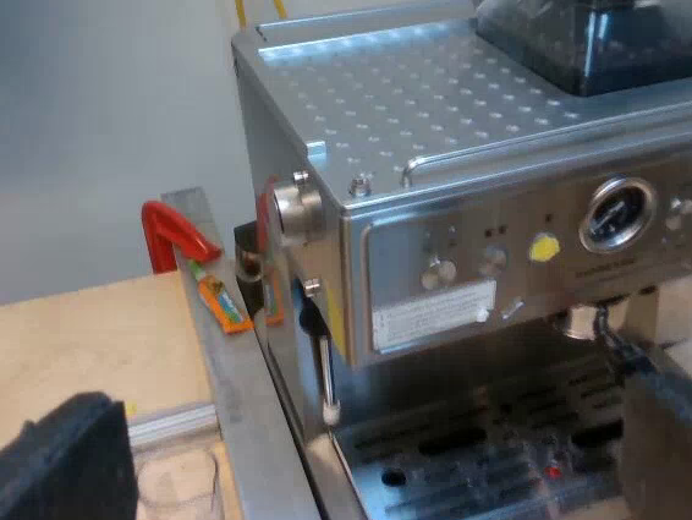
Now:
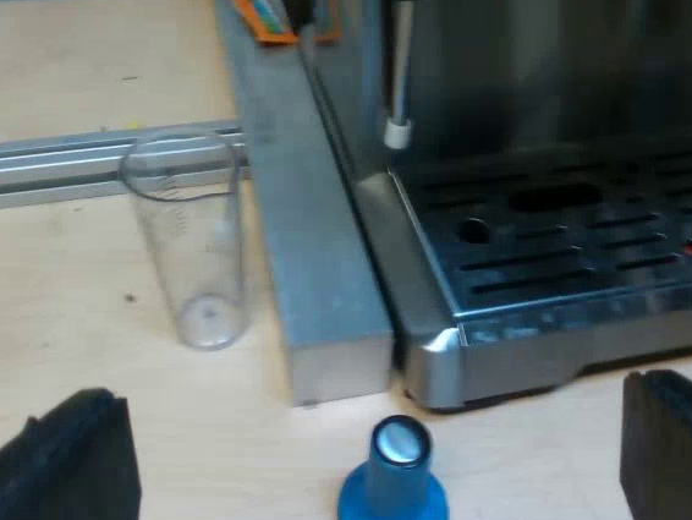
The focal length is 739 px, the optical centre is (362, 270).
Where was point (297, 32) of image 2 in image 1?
[253, 319]
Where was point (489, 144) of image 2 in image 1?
[400, 403]
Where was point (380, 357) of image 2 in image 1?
out of view
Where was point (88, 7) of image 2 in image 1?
[86, 302]
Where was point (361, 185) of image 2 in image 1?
[309, 445]
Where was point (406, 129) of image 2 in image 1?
[337, 408]
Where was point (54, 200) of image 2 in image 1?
hidden
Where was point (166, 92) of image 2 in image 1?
[154, 371]
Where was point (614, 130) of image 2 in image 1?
[491, 378]
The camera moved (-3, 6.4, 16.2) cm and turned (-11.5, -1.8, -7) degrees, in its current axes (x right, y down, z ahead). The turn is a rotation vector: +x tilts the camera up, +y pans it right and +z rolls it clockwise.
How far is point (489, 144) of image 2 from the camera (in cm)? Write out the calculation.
Same point in image 1: (400, 403)
Lens distortion: small
Corrected for the turn = (400, 403) rotated by (11.5, 1.8, 7) degrees = (415, 259)
Shift in y = 259 - 144 = 115 px
Pixels from centre = 259 - 270 = -11 px
Depth = (focal length * move down - pixels from centre * move ahead) / shift = (739 * 6.4 - (-11) * 16.2) / 115 = (4729.6 - (-178.2)) / 115 = 4907.8 / 115 = 42.7 cm
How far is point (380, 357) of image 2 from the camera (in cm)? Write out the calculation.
Same point in image 1: out of view, so can't triangulate
Depth ≈ 36.3 cm
